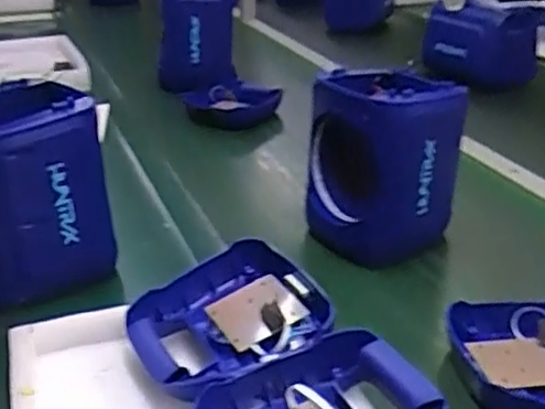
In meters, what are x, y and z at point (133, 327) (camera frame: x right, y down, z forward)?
(-0.135, 0.120, 0.711)

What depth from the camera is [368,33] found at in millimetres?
2507

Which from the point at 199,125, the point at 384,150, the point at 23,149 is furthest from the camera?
the point at 199,125

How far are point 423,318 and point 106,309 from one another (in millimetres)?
479

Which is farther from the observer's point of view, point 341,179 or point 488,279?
point 488,279

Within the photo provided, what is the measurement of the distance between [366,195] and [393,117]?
0.381ft

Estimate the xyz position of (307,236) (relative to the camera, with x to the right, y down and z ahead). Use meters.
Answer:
(0.052, 0.047, 1.069)

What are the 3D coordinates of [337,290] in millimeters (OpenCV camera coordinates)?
(92, 122, 1041)

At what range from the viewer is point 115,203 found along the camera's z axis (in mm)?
1032

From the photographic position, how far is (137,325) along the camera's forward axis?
2.330 feet

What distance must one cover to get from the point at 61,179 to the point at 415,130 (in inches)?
16.22

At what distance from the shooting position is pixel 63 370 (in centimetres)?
70.1

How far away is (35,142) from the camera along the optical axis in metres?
0.787

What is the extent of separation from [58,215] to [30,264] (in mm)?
83

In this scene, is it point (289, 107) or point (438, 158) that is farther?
point (289, 107)

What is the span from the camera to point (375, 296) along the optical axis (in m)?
1.020

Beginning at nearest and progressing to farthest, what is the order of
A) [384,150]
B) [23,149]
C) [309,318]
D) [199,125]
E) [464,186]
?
[309,318], [23,149], [384,150], [464,186], [199,125]

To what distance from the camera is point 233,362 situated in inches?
26.65

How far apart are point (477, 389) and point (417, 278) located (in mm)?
301

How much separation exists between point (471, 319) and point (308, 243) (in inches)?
13.36

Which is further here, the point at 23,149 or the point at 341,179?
the point at 341,179

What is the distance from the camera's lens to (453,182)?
972 millimetres

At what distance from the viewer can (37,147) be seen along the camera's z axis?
788mm
